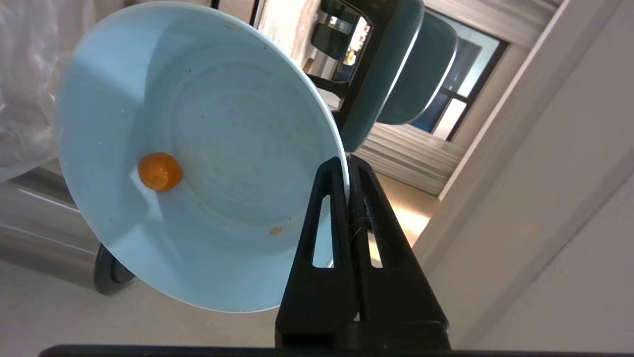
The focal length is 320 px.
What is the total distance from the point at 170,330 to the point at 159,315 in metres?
0.035

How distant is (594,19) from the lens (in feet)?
1.527

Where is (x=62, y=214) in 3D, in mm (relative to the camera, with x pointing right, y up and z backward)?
(-312, -42, -391)

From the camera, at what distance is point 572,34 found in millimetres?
496

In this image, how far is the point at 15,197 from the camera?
0.384m

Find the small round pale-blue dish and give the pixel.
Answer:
(198, 153)

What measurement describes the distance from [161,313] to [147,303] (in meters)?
0.030

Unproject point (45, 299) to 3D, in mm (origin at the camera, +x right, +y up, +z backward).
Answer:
(-418, -185, -493)

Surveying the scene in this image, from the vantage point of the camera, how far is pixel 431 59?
111.9 cm

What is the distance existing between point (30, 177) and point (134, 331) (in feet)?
0.881

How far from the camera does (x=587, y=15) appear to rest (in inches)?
18.92

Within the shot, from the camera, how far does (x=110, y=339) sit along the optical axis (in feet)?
1.563

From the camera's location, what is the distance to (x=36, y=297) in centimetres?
49.0

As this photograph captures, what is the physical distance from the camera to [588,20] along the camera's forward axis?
0.475m
